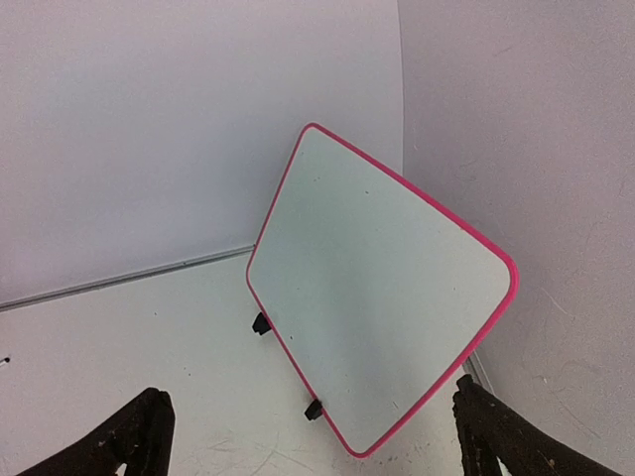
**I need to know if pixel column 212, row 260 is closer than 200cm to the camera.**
Yes

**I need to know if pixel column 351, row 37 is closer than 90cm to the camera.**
Yes

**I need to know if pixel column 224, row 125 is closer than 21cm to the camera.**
No

